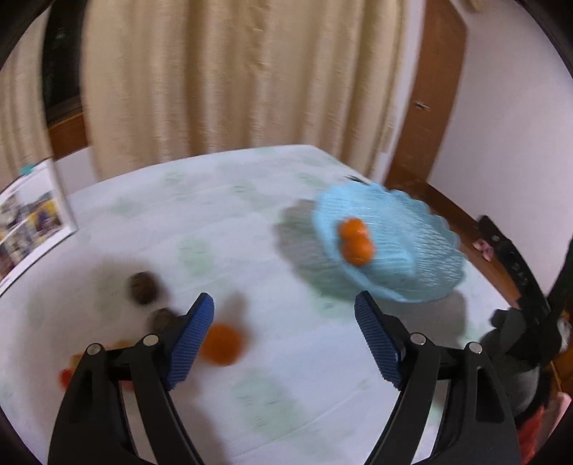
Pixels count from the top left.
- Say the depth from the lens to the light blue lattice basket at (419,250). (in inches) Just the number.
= 11.3
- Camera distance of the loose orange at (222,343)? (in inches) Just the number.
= 6.1
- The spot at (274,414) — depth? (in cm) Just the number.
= 14.0
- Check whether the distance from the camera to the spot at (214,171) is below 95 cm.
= Yep.
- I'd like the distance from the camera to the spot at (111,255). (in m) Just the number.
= 0.236
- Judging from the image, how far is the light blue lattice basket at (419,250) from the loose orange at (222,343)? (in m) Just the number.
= 0.293
